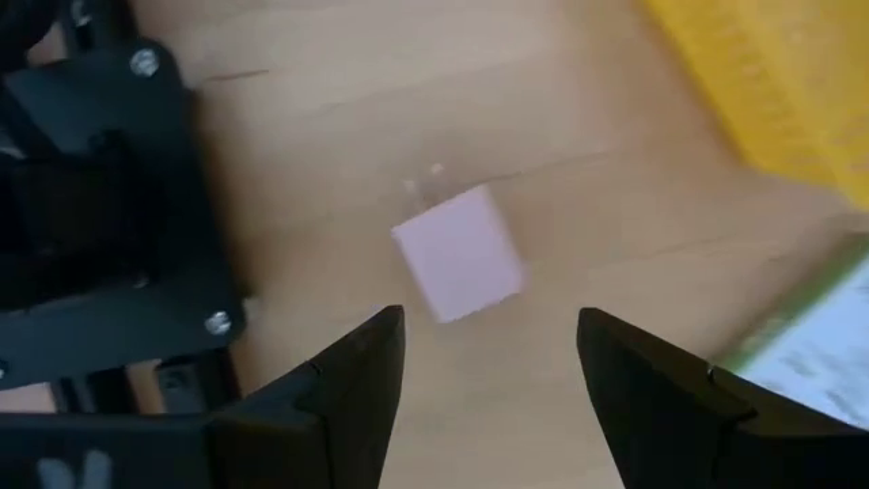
the depth at the item @ (94,232)?
Answer: About 147mm
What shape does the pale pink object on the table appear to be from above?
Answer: It looks roughly square.
Does a 20mm opening suffice to grasp the small pink block @ (459,254) across its width? Answer yes or no.
Answer: No
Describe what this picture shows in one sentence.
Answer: A pale pink block sits on a light wooden surface in front of two black gripper fingers, with black equipment on the left and a yellow object and a green-edged white object on the right.
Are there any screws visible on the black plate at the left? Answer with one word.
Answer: Yes
